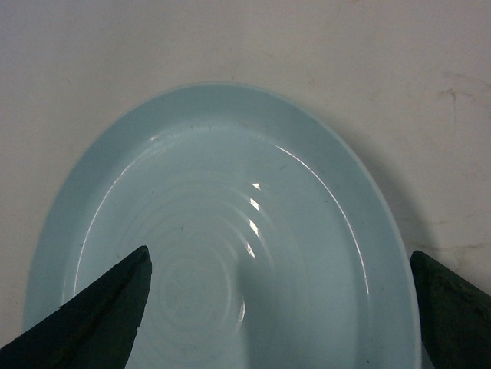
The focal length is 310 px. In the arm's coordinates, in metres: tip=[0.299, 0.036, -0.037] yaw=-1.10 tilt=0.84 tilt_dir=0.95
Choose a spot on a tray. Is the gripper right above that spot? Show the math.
Tray: pixel (223, 247)
Where the gripper would land: (294, 259)
Error right in the image ≈ -0.032 m
Error up in the image ≈ 0.004 m
Image right, in the arm's axes = (cos(yaw), sin(yaw)) = (cos(-1.10), sin(-1.10)) = (0.454, -0.891)
Image up, in the arm's axes = (-sin(yaw), cos(yaw)) = (0.891, 0.454)
Move = error right × image right + error up × image up = -0.032 × (0.454, -0.891) + 0.004 × (0.891, 0.454) = (-0.011, 0.030) m
Target = tip + move = (0.299, 0.036) + (-0.011, 0.030) = (0.288, 0.066) m
Length of the move = √((-0.011)² + 0.030²) = 0.032 m
Lined up (within 0.02 m)? 0.032 ≥ 0.02, so no
